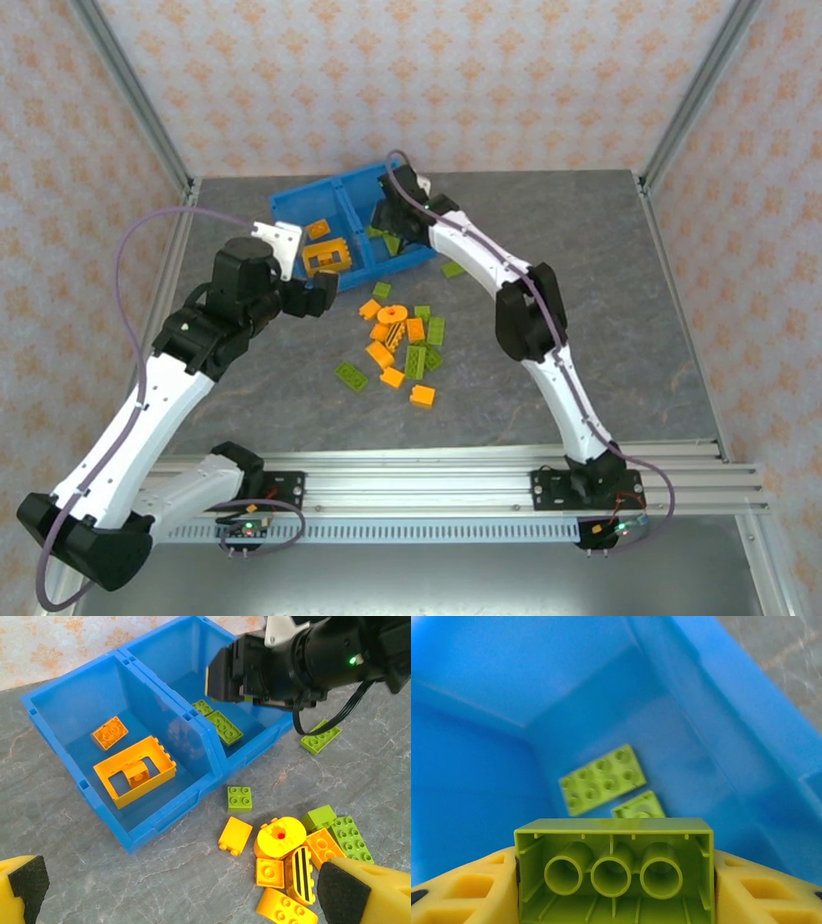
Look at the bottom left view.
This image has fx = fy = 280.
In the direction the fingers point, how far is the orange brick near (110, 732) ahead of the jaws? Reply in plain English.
Ignoring sideways offset, the orange brick near (110, 732) is ahead of the fingertips along the tool axis by 13.8 inches.
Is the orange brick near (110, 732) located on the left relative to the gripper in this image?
yes
